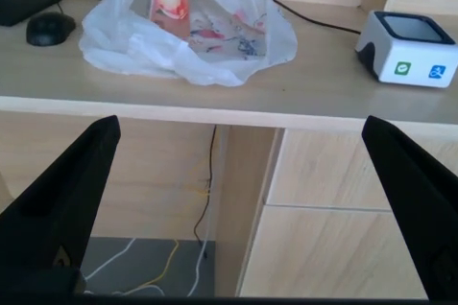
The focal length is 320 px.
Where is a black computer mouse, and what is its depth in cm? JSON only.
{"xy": [51, 26], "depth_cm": 45.0}
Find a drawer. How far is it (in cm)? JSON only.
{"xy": [326, 176], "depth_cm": 42.0}
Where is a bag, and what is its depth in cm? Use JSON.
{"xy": [243, 40], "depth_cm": 50.0}
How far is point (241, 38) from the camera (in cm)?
50.7
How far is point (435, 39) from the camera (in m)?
0.429
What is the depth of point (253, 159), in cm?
52.1
